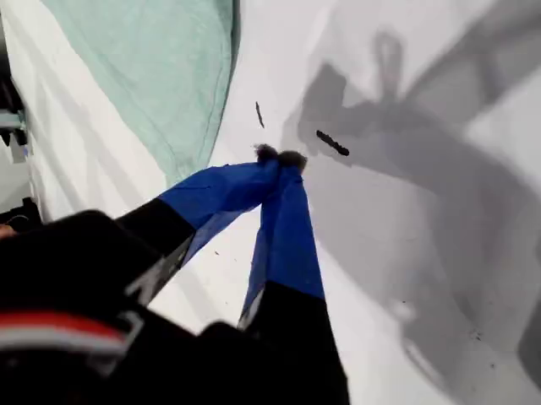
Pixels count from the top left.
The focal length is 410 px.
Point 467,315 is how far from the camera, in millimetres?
approximately 148 millimetres
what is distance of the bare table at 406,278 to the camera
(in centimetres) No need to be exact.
approximately 16 centimetres
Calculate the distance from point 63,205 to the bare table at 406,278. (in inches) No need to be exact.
approximately 18 inches
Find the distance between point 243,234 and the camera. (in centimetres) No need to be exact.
approximately 24 centimetres
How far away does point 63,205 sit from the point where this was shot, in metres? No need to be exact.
approximately 0.50 metres
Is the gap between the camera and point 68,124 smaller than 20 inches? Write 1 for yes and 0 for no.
1
